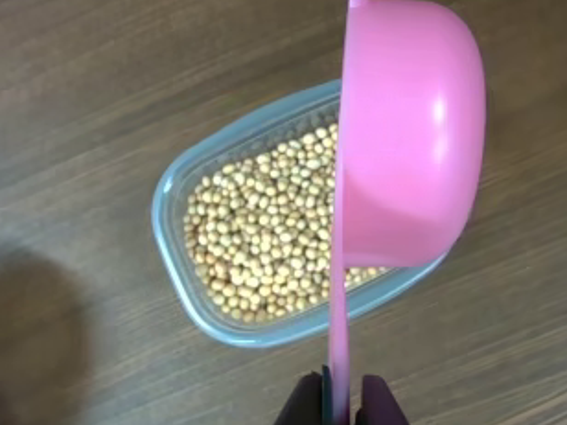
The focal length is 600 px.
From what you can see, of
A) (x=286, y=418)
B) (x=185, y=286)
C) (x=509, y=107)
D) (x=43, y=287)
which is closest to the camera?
(x=286, y=418)

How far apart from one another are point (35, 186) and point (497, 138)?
0.314m

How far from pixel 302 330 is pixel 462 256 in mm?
123

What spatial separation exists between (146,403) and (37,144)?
192mm

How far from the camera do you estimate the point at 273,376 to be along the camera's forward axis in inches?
15.15

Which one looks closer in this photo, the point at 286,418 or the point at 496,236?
the point at 286,418

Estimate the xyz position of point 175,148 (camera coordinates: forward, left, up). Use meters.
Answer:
(0.414, 0.072, 0.044)

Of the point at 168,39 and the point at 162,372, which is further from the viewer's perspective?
the point at 168,39

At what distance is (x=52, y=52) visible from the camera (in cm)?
43.8

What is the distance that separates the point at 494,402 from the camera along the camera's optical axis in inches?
14.19

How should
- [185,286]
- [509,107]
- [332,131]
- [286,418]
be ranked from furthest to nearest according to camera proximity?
[509,107], [332,131], [185,286], [286,418]

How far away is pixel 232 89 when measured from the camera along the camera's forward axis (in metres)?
0.412

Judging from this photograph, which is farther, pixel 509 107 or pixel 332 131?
pixel 509 107

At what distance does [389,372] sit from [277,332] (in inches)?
3.79

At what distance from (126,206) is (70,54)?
12.0cm

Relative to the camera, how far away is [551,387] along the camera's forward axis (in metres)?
0.356

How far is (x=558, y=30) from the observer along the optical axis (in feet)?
1.242

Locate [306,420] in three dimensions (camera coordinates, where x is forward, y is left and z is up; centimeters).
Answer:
(7.7, -0.3, -2.6)

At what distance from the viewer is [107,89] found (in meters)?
0.427

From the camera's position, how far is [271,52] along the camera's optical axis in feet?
1.347

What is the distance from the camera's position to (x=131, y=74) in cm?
42.5

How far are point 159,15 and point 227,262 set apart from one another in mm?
198

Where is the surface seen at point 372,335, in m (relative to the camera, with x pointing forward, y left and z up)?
(0.378, -0.057, -0.078)
